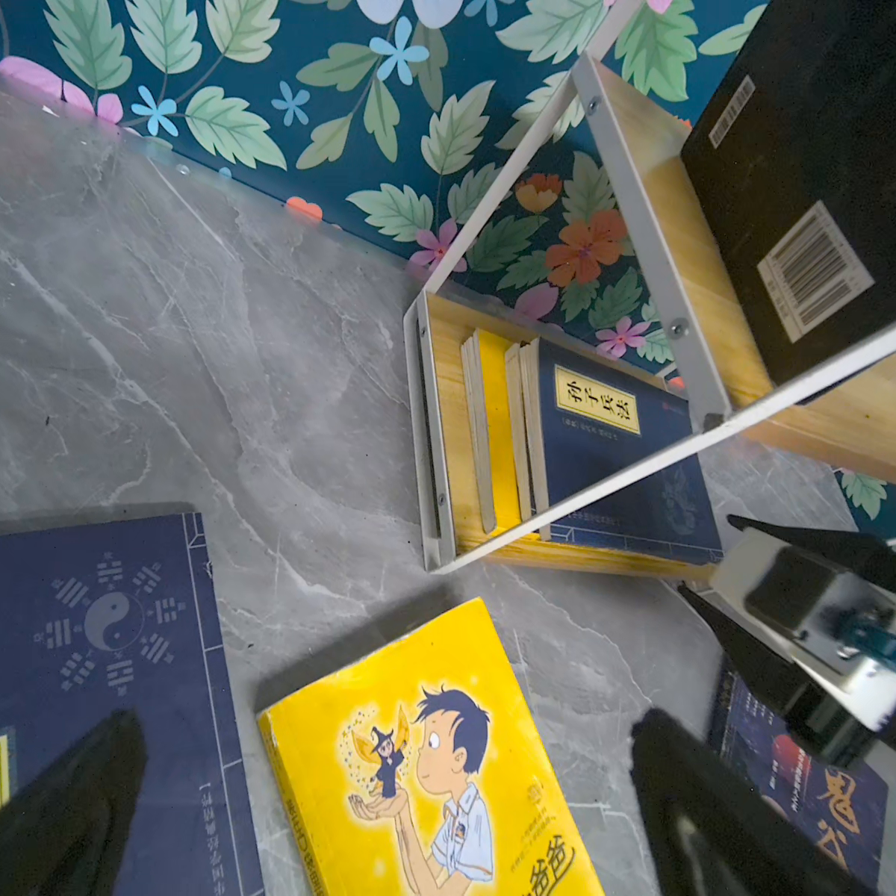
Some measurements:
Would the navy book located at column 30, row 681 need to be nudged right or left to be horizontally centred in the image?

Right

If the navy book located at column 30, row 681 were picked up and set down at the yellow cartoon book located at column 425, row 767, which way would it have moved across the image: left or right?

Right

